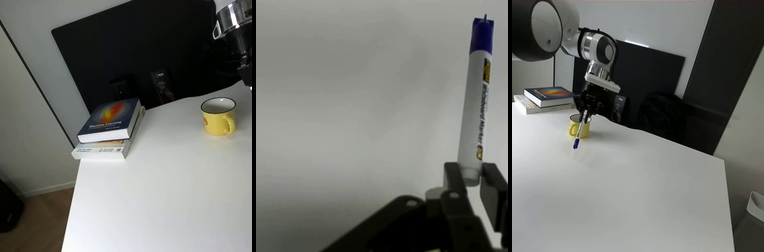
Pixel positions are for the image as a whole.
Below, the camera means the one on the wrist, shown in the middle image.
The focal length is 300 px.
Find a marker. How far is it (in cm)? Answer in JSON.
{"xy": [475, 110], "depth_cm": 17.4}
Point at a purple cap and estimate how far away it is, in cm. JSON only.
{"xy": [481, 37], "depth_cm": 19.3}
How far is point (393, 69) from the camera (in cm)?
28.0
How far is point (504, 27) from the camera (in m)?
0.310
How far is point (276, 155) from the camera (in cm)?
25.6
